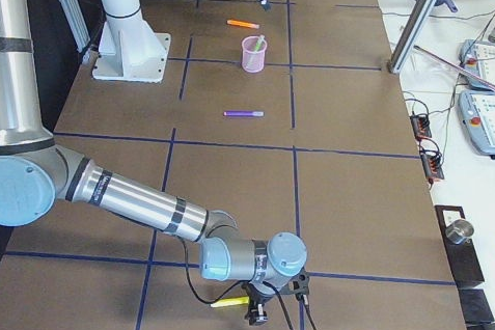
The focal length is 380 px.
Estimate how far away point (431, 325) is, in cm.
93.3
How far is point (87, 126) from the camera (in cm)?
129.4
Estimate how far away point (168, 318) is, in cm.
94.3
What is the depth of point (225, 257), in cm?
69.1
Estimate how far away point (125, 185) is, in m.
0.773
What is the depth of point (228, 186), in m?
1.157
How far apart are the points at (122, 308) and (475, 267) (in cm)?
95.4
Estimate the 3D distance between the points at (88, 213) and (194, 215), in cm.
44.5
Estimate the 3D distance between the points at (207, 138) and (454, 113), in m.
0.962
